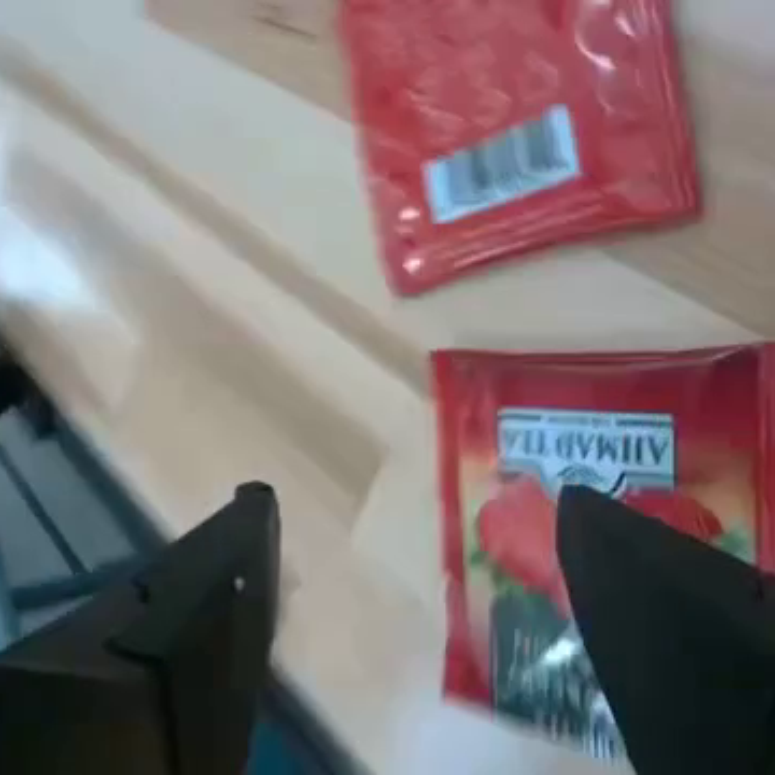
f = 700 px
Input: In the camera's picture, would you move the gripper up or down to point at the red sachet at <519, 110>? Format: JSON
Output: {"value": "up"}
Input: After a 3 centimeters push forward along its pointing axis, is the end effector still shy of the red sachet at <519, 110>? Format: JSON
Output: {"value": true}
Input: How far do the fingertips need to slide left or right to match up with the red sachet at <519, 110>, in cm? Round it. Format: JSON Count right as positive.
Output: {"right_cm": 2}
